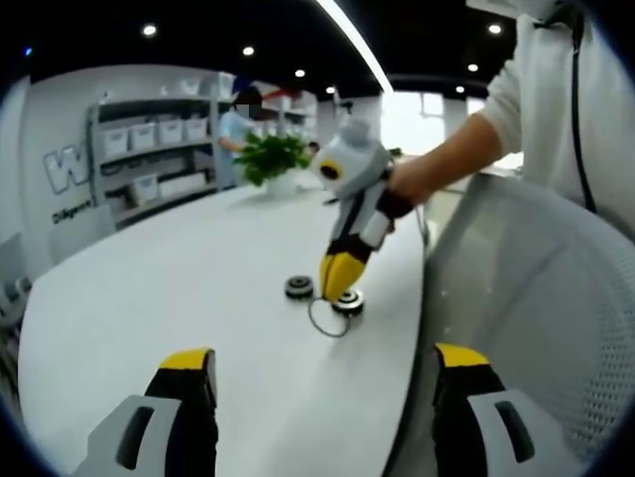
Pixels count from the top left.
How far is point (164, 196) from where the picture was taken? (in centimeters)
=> About 202.5 centimeters from the camera.
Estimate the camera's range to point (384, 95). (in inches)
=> 173.2 inches, roughly.
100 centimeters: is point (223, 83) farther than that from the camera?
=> Yes.
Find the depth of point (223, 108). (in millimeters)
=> Looks like 2413 millimeters.
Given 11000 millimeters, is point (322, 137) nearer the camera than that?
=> Yes.
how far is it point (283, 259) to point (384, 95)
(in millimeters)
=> Best guess: 5532 millimeters.
